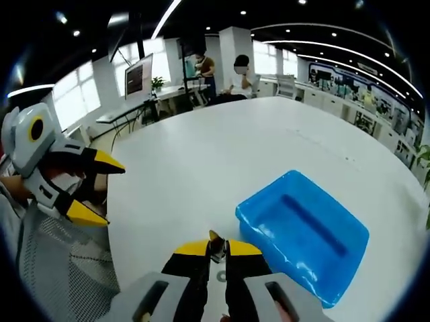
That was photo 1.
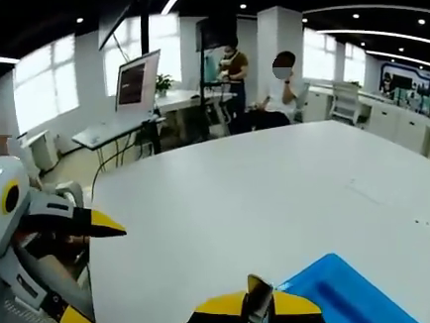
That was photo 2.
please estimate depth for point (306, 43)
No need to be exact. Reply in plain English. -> Seen from the camera, point (306, 43) lies at a depth of 167 in.
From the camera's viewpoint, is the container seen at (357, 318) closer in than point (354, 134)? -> Yes
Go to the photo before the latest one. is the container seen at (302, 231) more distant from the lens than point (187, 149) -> No
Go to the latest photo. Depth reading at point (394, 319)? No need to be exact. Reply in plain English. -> The camera is separated from point (394, 319) by 4 in.
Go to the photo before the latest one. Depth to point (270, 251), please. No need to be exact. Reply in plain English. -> From the lens, point (270, 251) is about 5 in away.
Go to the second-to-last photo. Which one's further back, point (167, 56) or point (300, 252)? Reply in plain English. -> Of the two, point (167, 56) and point (300, 252), the farther is point (167, 56).
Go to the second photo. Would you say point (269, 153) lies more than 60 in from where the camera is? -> No
